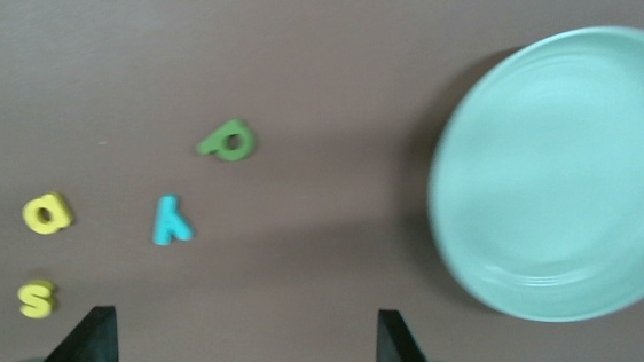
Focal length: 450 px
- Give the straight-line distance between the green plate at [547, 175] and the tool tip. I need it in millimetres. Format: JSON
- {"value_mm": 249}
